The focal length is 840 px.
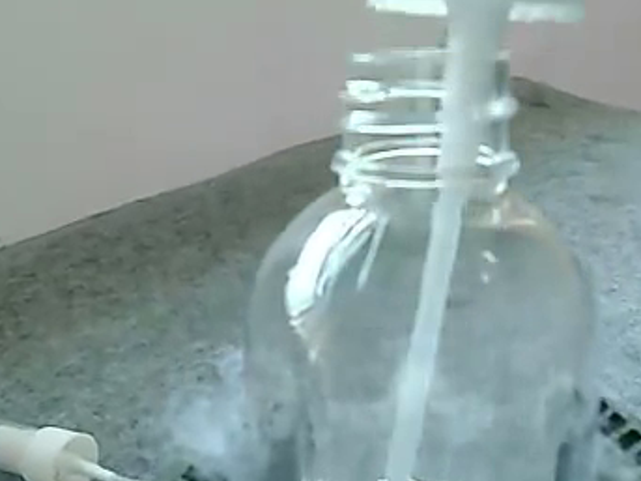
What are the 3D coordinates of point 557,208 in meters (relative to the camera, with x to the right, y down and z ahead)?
(0.143, -0.019, 0.506)

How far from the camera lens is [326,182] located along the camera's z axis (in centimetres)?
55.4

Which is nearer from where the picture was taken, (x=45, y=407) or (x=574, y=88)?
(x=45, y=407)

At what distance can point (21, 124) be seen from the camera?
1.566ft

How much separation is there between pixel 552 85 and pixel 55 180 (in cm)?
47.8

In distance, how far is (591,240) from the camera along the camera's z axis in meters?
0.466

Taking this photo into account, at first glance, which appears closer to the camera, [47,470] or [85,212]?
[47,470]

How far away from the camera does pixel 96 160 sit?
513 millimetres

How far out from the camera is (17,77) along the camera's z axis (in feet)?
1.539

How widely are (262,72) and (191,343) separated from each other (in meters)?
0.250

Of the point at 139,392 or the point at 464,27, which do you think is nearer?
the point at 464,27

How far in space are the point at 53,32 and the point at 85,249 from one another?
120 mm

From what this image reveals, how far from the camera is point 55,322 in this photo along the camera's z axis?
0.409 metres

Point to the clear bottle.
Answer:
[421,405]

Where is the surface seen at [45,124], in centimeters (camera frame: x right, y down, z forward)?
(-15.5, -6.5, 48.6)

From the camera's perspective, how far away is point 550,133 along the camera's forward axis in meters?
0.626

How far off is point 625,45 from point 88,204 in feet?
1.901

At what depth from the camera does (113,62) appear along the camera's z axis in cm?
50.4

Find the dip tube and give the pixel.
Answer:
(449, 218)
